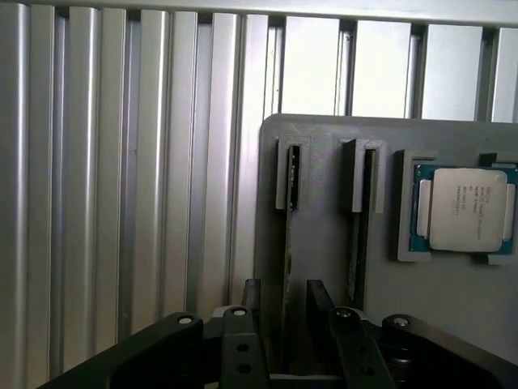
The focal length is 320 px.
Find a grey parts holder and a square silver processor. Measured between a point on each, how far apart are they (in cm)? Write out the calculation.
Grey parts holder: at (350, 230), depth ≈ 17.6 cm
Square silver processor: at (468, 196), depth ≈ 15.9 cm
Gap in the image plane ≈ 5.8 cm
Depth gap = 17.6 − 15.9 = 1.7 cm
Distance = √(gap in the image plane² + depth gap²) = √(5.8² + 1.7²) = 6.0 cm
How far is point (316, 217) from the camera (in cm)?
17.5
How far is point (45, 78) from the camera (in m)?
0.180
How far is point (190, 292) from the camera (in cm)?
18.5
